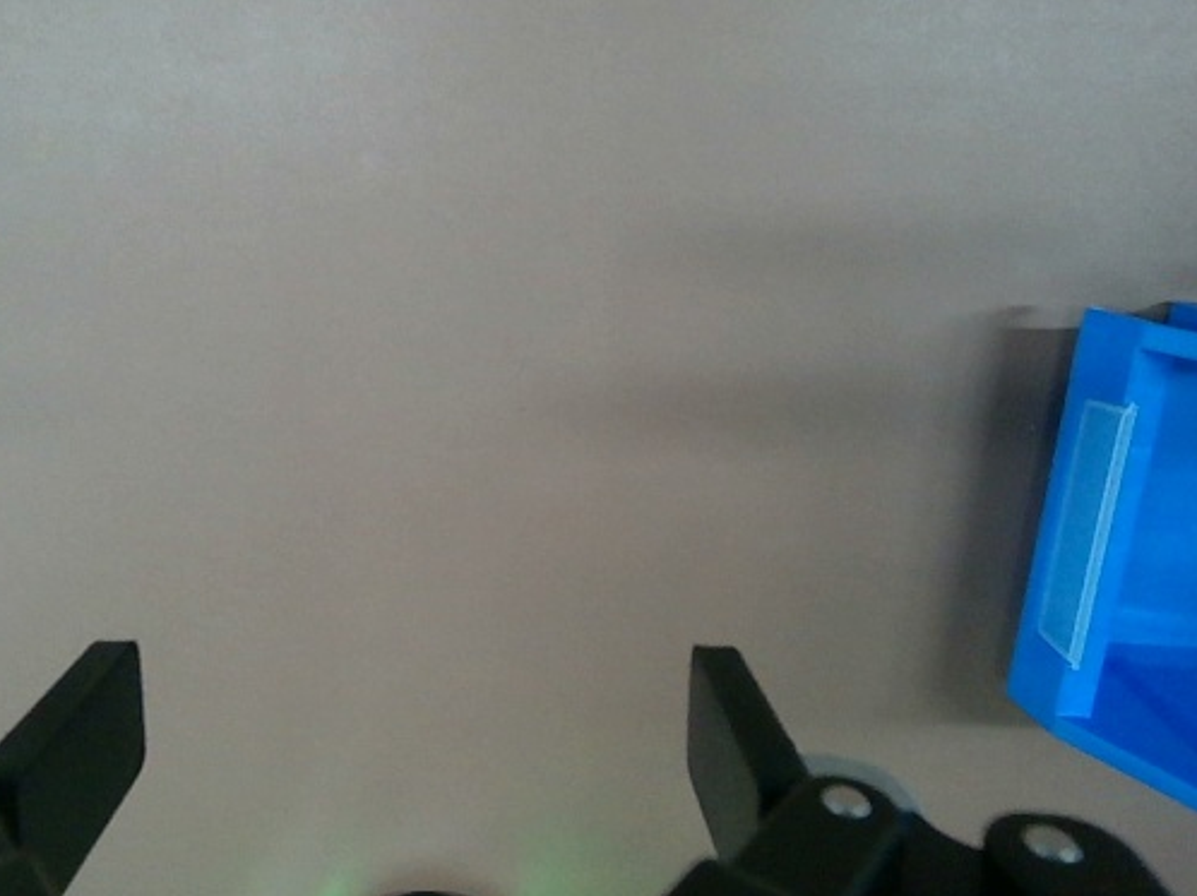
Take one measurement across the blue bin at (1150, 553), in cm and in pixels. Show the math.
True span ≈ 24.9 cm
Edge pixels: (1123, 315), (1123, 769)
Apparent span = 769 - 315 = 454 px
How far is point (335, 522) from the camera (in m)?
0.605
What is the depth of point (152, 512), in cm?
61.2
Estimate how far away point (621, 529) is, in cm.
59.3
